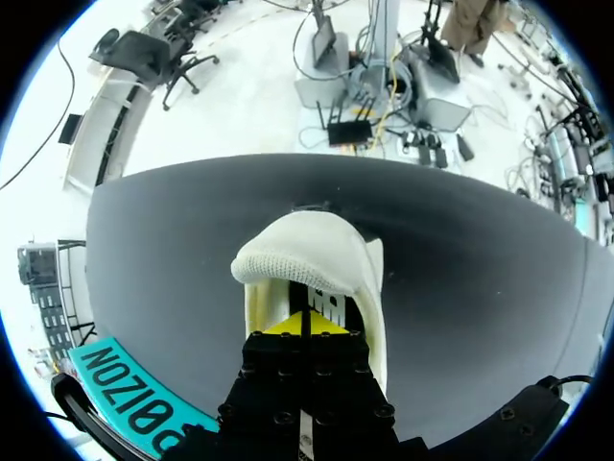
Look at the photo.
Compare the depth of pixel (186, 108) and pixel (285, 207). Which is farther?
pixel (186, 108)
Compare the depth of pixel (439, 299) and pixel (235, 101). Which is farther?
pixel (235, 101)
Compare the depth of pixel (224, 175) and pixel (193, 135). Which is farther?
pixel (193, 135)
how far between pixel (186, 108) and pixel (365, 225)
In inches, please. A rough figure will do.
71 inches
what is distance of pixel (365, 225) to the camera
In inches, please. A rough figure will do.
7 inches
